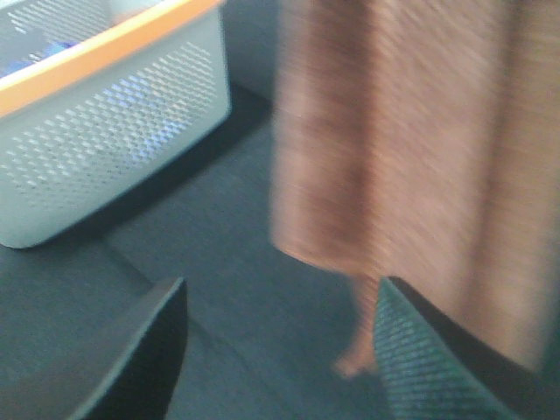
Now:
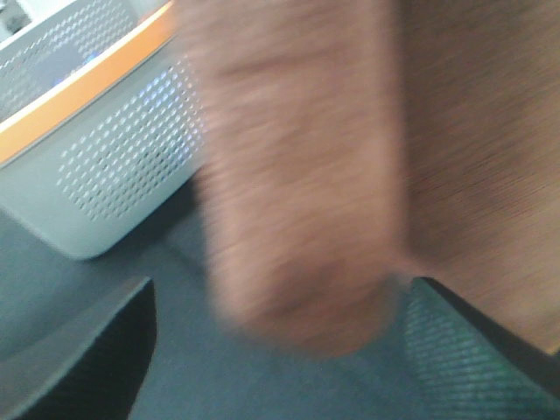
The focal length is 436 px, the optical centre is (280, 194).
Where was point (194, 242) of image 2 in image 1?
[135, 245]
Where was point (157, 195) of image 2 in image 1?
[103, 193]
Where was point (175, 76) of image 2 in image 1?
[142, 80]
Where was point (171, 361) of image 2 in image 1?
hidden
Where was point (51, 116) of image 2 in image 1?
[8, 99]
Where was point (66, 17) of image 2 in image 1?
[38, 3]
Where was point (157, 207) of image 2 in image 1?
[101, 206]
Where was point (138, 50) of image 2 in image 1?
[109, 49]
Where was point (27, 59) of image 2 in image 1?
out of view
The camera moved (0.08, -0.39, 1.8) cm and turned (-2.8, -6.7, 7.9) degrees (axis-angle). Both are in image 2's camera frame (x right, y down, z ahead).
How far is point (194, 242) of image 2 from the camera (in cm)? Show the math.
Same point in image 1: (135, 245)
Lens distortion: small
Without the rotation = (135, 245) rotated by (2.8, 6.7, -7.9) degrees = (197, 238)
Parallax in y = 238 − 242 = -4 px, too small to triangulate
Estimated depth ≈ 49.3 cm
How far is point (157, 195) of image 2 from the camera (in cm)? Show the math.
Same point in image 1: (103, 193)
Lens distortion: small
Without the rotation = (103, 193) rotated by (2.8, 6.7, -7.9) degrees = (160, 192)
Parallax in x = 160 − 157 = 3 px, too small to triangulate
Estimated depth ≈ 52.8 cm
